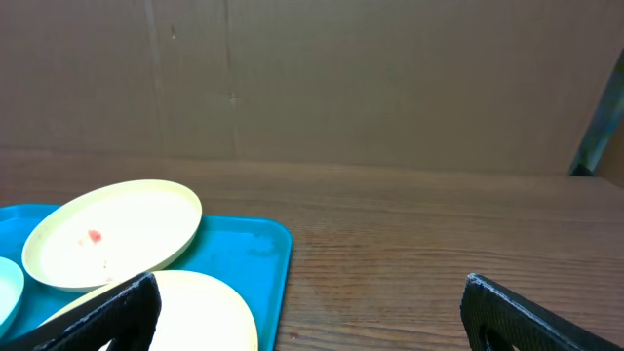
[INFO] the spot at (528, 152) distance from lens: 23.1 inches
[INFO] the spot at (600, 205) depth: 19.8 inches
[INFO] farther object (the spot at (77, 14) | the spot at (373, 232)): The spot at (77, 14)
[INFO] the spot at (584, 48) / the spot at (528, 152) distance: 7.3 inches
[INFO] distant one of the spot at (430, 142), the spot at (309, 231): The spot at (430, 142)
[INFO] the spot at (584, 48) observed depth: 20.0 inches
